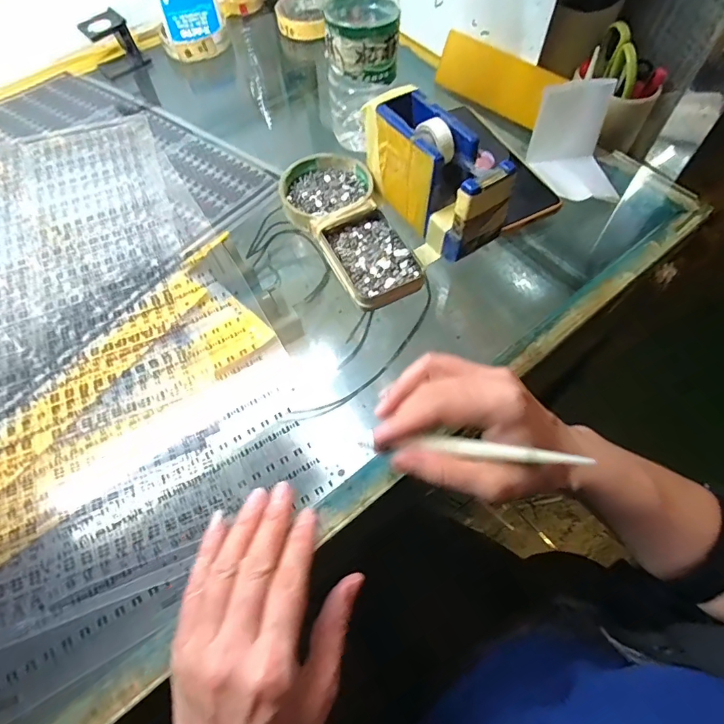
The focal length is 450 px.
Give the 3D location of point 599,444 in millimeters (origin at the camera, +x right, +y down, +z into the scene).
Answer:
(155, 54, 297)

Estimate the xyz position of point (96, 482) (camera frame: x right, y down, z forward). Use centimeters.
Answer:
(-17.0, 7.8, 29.1)

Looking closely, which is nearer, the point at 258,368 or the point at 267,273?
the point at 258,368

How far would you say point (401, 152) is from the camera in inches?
14.24

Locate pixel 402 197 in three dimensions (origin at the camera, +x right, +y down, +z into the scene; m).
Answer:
(0.035, -0.142, 0.392)

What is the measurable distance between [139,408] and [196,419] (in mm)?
42

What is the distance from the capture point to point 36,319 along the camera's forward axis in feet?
1.174

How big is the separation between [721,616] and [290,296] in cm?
50.5

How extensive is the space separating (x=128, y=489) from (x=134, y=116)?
1.366ft

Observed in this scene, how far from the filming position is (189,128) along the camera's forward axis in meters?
0.488

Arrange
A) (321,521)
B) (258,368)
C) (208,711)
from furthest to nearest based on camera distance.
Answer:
(258,368) > (321,521) > (208,711)

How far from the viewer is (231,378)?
323mm

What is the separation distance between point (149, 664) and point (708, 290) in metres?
1.214

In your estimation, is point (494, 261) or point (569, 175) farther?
point (494, 261)

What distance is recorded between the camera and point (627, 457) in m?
0.298

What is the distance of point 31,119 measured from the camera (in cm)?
49.2

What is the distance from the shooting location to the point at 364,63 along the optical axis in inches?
15.07

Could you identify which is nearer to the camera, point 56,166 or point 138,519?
point 138,519

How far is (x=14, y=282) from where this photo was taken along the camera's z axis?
37.9cm

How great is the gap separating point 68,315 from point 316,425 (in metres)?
0.222

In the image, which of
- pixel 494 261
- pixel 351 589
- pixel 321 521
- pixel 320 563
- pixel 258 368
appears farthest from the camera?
pixel 494 261

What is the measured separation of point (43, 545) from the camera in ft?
0.910

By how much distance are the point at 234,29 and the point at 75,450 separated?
634 millimetres
